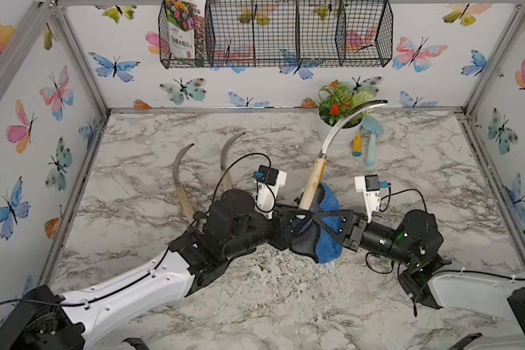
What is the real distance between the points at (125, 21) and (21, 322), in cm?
80.7
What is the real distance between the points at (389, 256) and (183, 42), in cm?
67.2
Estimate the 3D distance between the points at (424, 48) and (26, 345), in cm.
110.8
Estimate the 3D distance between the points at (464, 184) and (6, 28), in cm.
118.7
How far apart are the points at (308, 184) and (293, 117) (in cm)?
48.0
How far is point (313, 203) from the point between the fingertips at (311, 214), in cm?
2.6
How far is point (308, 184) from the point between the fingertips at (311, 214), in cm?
6.0
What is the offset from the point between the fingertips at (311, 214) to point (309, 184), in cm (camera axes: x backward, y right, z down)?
0.0, -0.4, -6.1
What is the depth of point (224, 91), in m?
1.232
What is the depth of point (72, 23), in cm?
102.6
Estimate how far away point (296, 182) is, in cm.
77.0
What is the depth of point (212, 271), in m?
0.600
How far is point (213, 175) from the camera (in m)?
1.075
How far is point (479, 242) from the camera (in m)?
0.948
